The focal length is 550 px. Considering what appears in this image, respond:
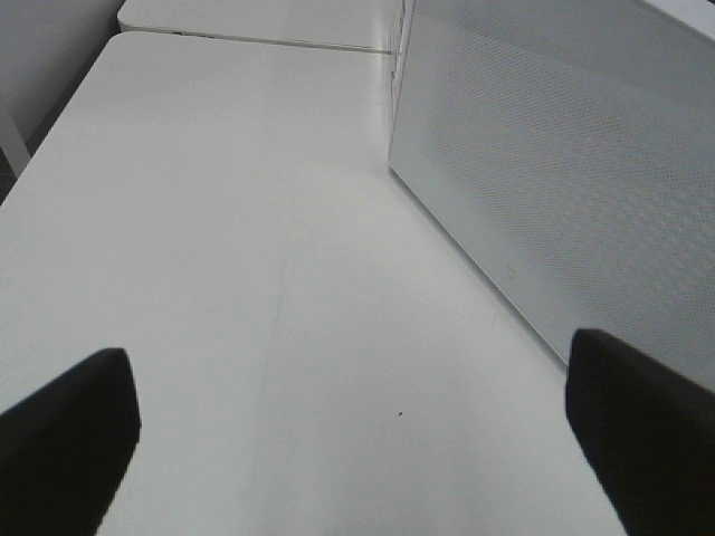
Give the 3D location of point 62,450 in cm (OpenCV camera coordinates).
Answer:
(-4.9, 3.4, 9.3)

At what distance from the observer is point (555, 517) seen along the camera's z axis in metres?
0.316

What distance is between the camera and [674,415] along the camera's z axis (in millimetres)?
86

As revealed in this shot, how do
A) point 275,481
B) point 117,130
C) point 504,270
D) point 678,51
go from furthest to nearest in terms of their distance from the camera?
point 117,130 → point 504,270 → point 275,481 → point 678,51

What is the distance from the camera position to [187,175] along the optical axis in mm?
506

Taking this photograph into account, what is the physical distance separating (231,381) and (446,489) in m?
0.151

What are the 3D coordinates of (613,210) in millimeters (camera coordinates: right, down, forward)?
(139, -18, 298)

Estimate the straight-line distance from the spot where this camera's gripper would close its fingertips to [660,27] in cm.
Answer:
22.0

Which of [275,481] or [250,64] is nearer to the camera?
[275,481]

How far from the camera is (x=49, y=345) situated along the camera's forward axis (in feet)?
1.246

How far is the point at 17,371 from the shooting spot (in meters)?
0.366

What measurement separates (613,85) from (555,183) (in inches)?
2.78

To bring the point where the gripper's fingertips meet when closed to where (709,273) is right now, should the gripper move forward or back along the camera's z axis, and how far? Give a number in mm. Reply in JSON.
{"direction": "forward", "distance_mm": 139}

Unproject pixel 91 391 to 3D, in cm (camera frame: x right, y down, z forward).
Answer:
(-4.8, 2.7, 10.1)

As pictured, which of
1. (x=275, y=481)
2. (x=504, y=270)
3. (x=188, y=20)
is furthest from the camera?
(x=188, y=20)

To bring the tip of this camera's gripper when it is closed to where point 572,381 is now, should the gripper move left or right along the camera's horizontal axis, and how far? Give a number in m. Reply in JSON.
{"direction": "right", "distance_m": 0.047}

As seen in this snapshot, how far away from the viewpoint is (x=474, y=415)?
0.355m

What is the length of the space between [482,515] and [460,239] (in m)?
0.204

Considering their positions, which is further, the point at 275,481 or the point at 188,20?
the point at 188,20

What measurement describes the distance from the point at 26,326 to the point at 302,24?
492 mm

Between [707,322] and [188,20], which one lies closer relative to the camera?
[707,322]

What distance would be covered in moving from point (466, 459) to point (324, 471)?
0.086 m

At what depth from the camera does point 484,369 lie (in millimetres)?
379

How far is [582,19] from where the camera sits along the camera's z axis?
0.277 meters

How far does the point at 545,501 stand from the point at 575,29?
26.1 centimetres

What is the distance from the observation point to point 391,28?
2.291 feet

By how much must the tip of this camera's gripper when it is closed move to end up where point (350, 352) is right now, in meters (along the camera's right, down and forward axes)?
(-0.004, 0.044, 0.264)
